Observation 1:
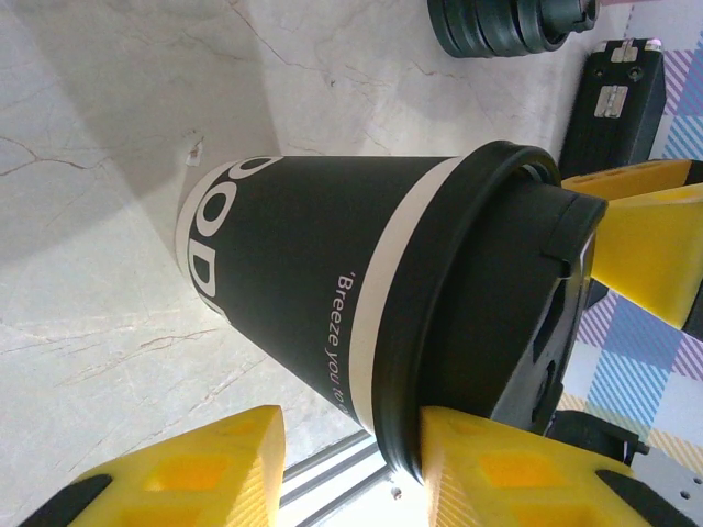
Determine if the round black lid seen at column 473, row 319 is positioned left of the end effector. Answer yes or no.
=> No.
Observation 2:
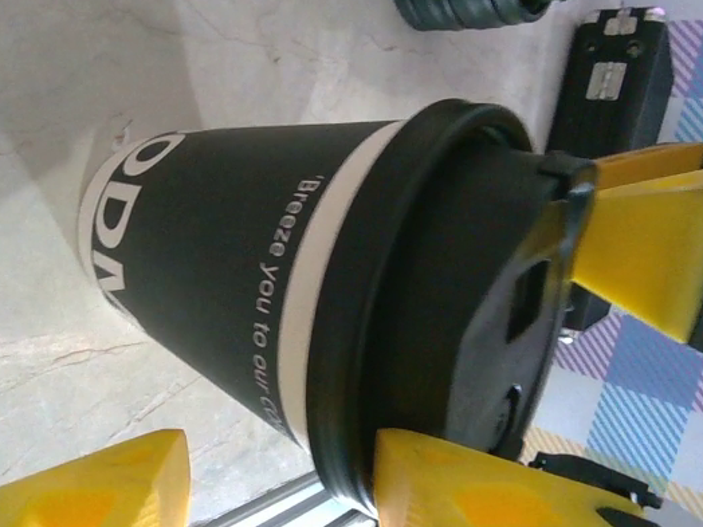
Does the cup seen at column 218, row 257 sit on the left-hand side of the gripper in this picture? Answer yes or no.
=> Yes.
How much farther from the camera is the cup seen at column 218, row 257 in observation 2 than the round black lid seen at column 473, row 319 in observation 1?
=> 0.9 in.
